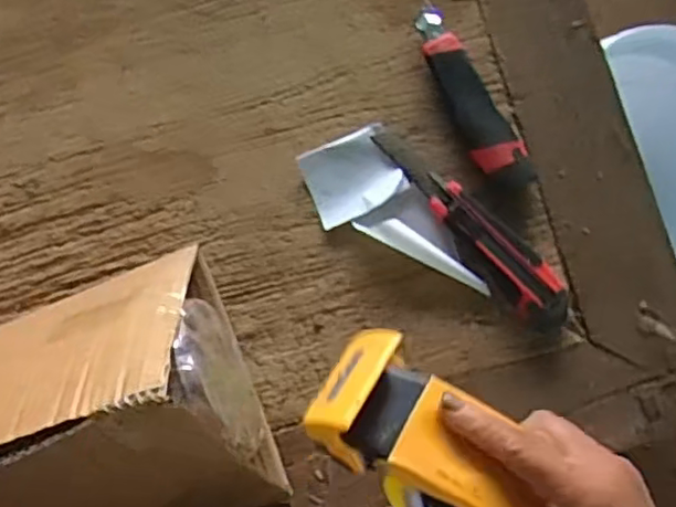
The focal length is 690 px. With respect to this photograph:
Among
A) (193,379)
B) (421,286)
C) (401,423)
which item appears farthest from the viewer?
(421,286)

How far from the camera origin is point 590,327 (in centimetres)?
53.7

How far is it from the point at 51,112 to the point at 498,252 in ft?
1.308

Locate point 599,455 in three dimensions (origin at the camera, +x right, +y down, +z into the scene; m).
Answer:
(0.137, 0.106, 0.361)

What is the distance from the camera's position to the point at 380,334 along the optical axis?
0.383 meters

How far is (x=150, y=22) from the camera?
605mm

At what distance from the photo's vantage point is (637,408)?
0.524 m

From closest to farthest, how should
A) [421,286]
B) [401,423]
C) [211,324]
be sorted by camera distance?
[401,423] < [211,324] < [421,286]

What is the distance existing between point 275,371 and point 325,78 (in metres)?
0.247

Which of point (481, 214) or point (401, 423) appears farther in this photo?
point (481, 214)

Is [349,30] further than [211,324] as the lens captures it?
Yes

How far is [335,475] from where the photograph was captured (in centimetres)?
55.1

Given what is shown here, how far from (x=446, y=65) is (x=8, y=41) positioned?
15.06 inches

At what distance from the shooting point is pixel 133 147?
59.7 cm

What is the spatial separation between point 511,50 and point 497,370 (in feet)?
0.850

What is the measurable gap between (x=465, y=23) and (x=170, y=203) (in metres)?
0.287

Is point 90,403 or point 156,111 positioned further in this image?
point 156,111

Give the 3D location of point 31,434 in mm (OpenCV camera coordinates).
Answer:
(-168, 100, 383)

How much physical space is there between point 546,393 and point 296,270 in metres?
0.219

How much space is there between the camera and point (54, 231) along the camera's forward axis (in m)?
0.599

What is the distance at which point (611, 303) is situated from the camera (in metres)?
0.536

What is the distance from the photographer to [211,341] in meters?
0.487

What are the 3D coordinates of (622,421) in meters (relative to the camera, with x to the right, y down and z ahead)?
(0.216, 0.127, 0.523)
